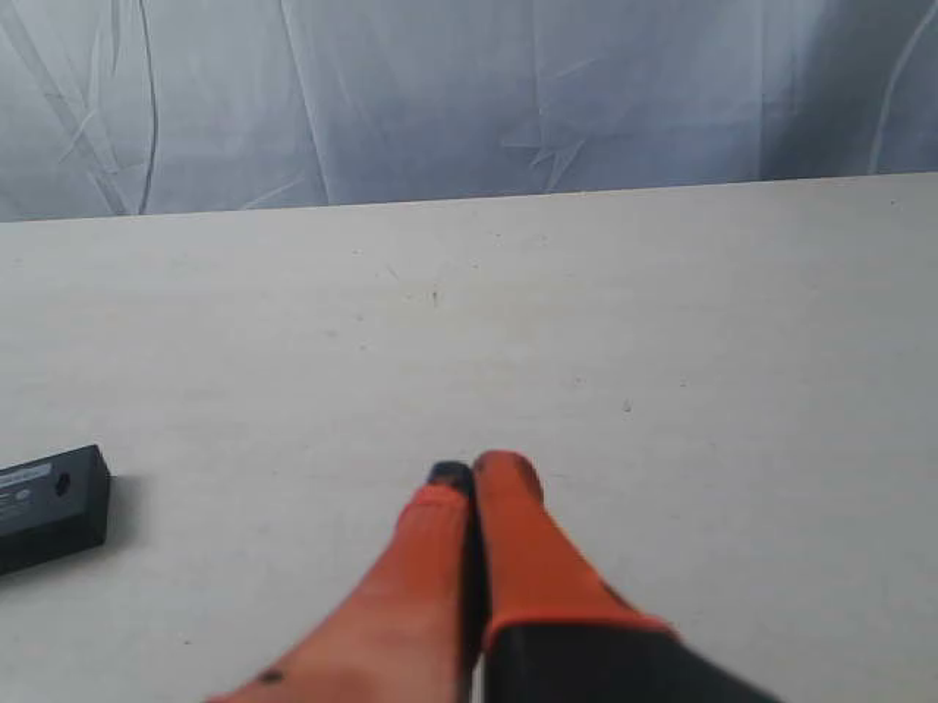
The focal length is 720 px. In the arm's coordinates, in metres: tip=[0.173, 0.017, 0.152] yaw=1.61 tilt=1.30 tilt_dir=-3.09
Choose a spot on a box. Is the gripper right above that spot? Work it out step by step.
Box: pixel (49, 508)
Where the gripper would land: below the picture
Error right in the picture ≈ -0.206 m
Error up in the picture ≈ 0.155 m
Picture right, in the arm's axes = (cos(yaw), sin(yaw)) = (cos(1.61), sin(1.61)) = (-0.039, 0.999)
Picture up, in the arm's axes = (-sin(yaw), cos(yaw)) = (-0.999, -0.039)
Move = error right * picture right + error up * picture up = -0.206 * (-0.039, 0.999) + 0.155 * (-0.999, -0.039) = (-0.147, -0.212) m
New position = tip + move = (0.173, 0.017) + (-0.147, -0.212) = (0.026, -0.195) m
Distance to move = sqrt((-0.147)^2 + (-0.212)^2) = 0.258 m
Lined up (within 0.02 m)? 0.258 >= 0.02, so no
